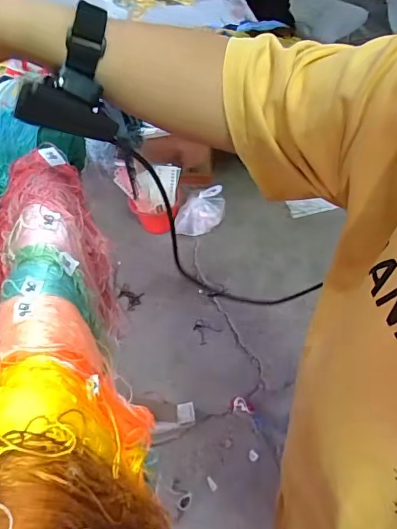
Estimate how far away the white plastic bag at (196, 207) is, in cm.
176.3
